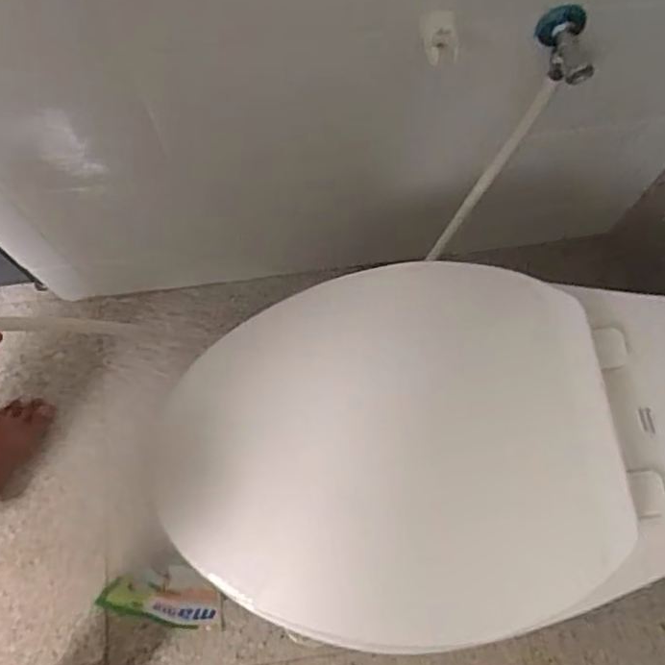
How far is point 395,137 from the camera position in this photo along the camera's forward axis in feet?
2.622

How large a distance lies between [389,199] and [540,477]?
0.471 metres

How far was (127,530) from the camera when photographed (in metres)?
0.977

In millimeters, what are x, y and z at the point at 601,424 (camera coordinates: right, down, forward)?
(242, 83, 576)

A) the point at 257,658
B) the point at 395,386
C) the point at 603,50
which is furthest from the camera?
the point at 257,658

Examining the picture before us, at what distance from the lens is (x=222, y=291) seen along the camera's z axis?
1095 millimetres

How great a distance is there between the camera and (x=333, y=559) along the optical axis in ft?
1.913

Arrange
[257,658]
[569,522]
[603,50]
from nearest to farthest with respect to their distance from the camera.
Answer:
[569,522] < [603,50] < [257,658]

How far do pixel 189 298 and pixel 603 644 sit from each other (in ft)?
2.758

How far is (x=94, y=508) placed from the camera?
3.231ft

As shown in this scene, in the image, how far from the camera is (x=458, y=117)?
0.774 meters

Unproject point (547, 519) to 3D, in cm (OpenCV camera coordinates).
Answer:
(19.2, 16.7, 57.1)

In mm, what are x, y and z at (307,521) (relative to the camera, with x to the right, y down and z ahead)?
(-23, 176, 597)

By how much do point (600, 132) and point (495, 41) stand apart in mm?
254

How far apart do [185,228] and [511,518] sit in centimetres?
58.7

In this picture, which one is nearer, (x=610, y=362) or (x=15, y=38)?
(x=15, y=38)

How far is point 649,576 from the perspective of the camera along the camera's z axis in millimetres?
605

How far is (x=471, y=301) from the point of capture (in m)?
0.621

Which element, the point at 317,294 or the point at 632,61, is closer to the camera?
the point at 317,294

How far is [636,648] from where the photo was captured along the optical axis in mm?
928

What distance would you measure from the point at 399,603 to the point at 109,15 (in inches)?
22.09

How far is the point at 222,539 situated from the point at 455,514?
214mm

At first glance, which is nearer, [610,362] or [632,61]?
[610,362]
